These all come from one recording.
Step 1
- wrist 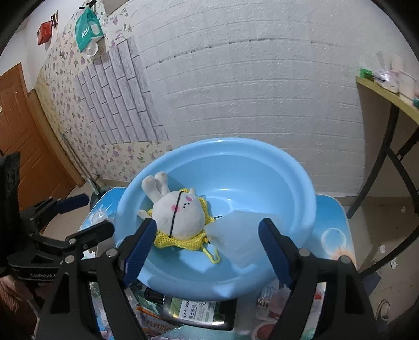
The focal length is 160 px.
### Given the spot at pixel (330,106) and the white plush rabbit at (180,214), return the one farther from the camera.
the spot at pixel (330,106)

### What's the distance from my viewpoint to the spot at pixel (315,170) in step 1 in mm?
approx. 661 mm

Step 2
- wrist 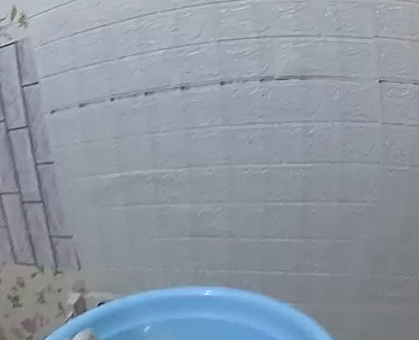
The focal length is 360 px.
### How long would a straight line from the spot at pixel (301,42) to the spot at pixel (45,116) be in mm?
approx. 559 mm

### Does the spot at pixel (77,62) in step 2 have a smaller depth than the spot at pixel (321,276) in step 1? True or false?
false

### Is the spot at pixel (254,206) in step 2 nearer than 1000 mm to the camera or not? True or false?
true

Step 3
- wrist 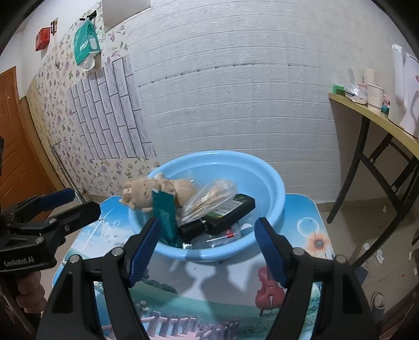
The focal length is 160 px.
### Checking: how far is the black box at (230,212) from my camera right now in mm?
approx. 214 mm

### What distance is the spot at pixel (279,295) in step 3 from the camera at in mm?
approx. 167 mm

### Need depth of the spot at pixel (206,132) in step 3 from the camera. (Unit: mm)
approx. 730 mm

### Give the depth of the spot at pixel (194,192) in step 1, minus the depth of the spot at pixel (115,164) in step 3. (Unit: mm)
-714 mm

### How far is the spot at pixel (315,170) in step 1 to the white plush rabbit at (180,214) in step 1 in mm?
approx. 723 mm

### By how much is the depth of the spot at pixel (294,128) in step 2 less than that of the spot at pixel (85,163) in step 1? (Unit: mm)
696 mm

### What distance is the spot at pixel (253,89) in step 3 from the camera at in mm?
approx. 568 mm

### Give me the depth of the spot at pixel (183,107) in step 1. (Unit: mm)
approx. 664 mm

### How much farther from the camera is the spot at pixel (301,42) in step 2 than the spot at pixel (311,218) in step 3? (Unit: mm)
353 mm

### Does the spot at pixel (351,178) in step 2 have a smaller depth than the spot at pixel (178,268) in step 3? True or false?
false

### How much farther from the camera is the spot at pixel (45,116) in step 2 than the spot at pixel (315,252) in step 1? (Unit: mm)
574 mm

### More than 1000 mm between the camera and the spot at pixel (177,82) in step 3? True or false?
false

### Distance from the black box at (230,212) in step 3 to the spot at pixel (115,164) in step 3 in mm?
approx. 1025 mm

